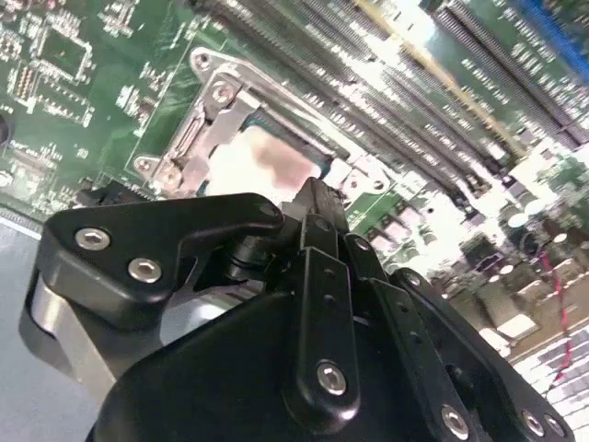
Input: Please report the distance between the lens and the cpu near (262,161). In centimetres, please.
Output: 16.1 centimetres
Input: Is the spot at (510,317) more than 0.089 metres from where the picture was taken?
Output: yes
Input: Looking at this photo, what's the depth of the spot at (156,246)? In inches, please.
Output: 3.1 inches
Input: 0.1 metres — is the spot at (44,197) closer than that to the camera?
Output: no
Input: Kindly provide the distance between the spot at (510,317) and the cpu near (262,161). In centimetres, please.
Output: 15.2 centimetres
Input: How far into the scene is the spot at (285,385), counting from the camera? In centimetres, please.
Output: 6.4 centimetres
